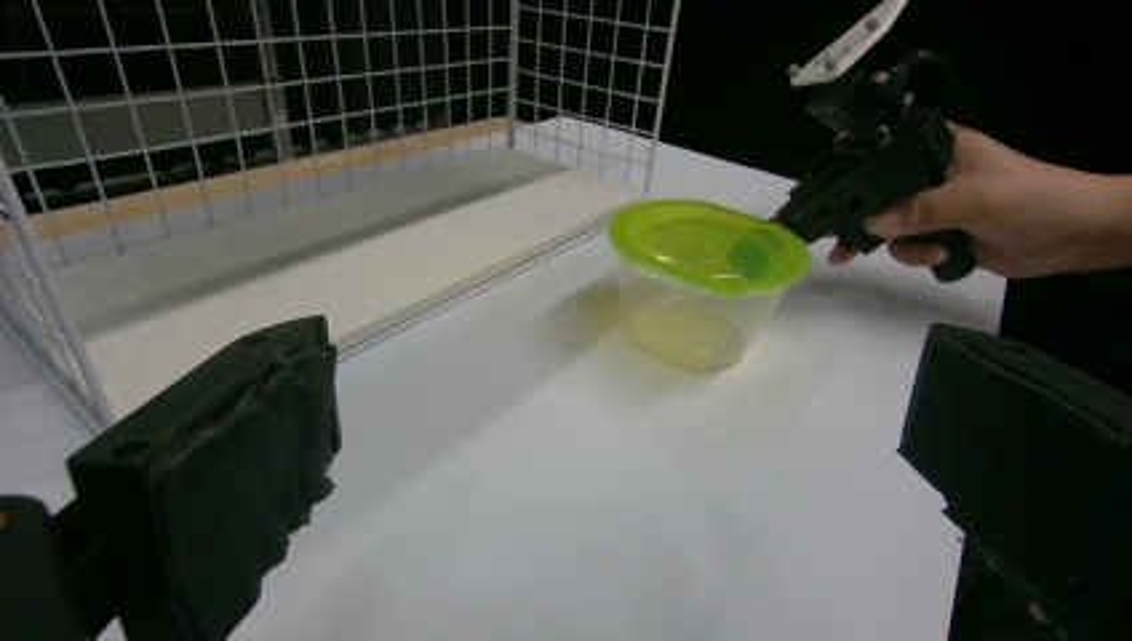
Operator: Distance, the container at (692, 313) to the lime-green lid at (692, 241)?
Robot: 65mm
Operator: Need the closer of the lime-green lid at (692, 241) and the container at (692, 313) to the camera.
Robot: the container
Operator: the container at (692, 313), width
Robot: 86mm
